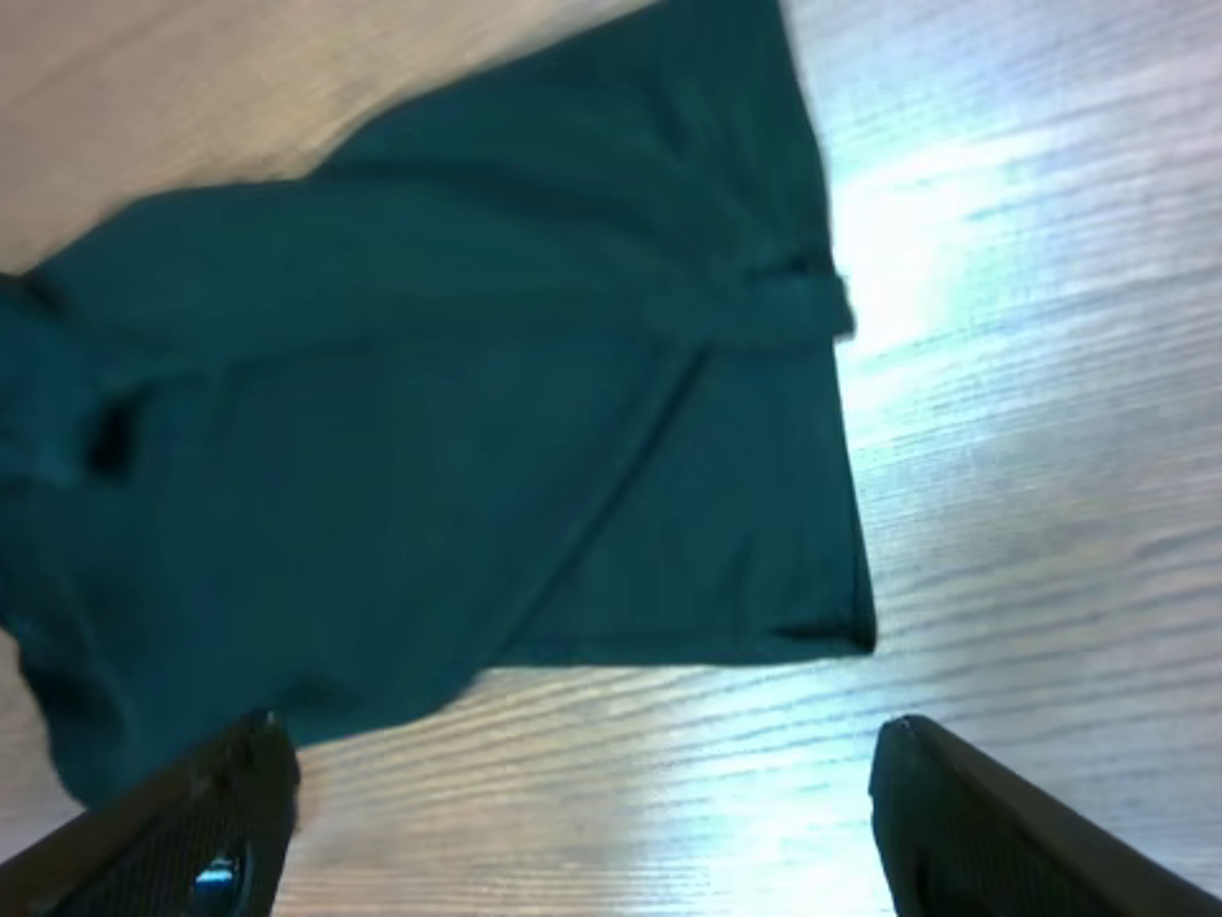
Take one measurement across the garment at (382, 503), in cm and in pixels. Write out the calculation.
Actual size ≈ 28.0 cm
Edge pixels: (317, 168), (424, 713)
Apparent size = √((424 − 317)² + (713 − 168)²) = 555 px
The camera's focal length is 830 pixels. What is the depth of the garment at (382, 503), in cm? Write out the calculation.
Depth = focal length × actual size / apparent size = 830 × 28.0 / 555 = 41.9 cm
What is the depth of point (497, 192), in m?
0.38
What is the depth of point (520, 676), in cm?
40.5
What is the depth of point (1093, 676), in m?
0.31
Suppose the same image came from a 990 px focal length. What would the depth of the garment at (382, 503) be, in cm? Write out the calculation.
Depth = focal length × actual size / apparent size = 990 × 28.0 / 555 = 49.9 cm
